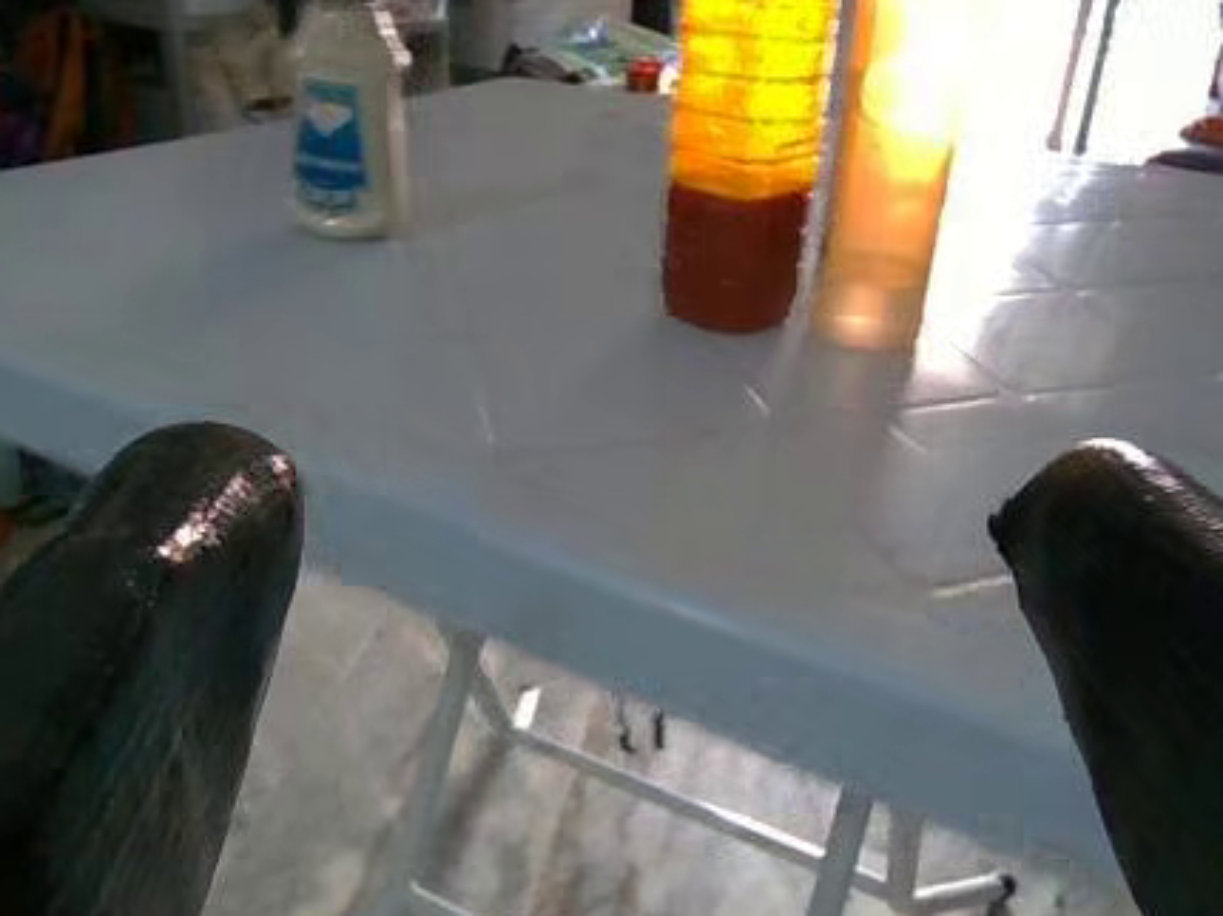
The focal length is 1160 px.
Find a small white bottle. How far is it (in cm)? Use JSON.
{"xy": [351, 186], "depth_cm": 58.7}
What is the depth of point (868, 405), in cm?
44.9
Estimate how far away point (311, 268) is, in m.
0.562
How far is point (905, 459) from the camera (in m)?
0.407
